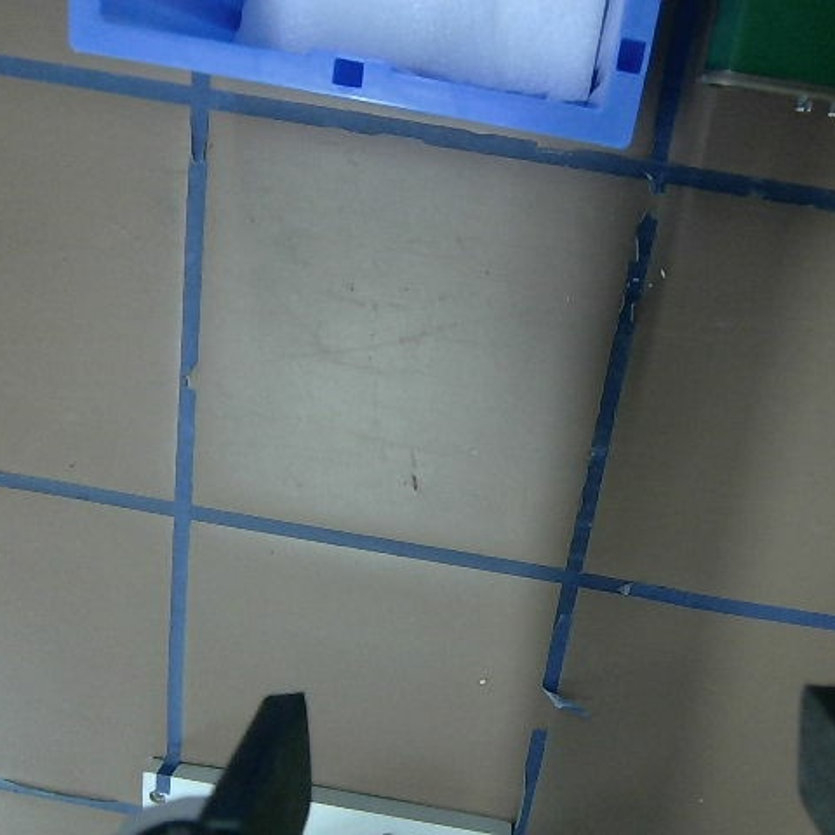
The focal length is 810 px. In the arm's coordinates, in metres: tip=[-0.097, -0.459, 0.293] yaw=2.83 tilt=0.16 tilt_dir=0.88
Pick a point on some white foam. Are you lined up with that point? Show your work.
White foam: at (533, 47)
Spot straight below the gripper: (543, 382)
Error right in the picture: about -0.005 m
Error up in the picture: about 0.165 m
Picture right, in the arm's axes = (cos(yaw), sin(yaw)) = (cos(2.83), sin(2.83)) = (-0.952, 0.307)
Picture up, in the arm's axes = (-sin(yaw), cos(yaw)) = (-0.307, -0.952)
Move = error right * picture right + error up * picture up = -0.005 * (-0.952, 0.307) + 0.165 * (-0.307, -0.952) = (-0.046, -0.159) m
New position = tip + move = (-0.097, -0.459) + (-0.046, -0.159) = (-0.143, -0.618) m
Length of the move = sqrt((-0.046)^2 + (-0.159)^2) = 0.166 m
Lined up (within 0.02 m)? 0.166 >= 0.02, so no
